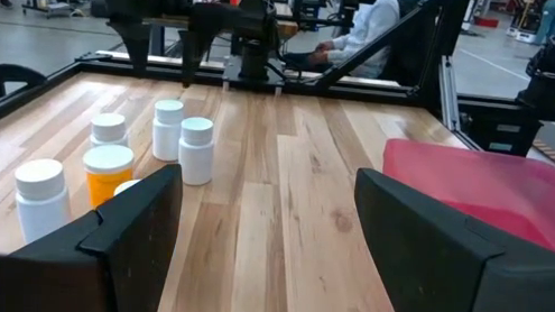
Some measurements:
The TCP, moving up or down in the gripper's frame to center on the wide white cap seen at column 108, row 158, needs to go 90 millimeters down.
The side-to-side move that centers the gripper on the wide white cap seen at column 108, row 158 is 134 millimeters left.
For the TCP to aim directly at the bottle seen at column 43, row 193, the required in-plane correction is 171 millimeters left and 98 millimeters down.
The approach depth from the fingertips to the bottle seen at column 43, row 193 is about 157 millimeters.
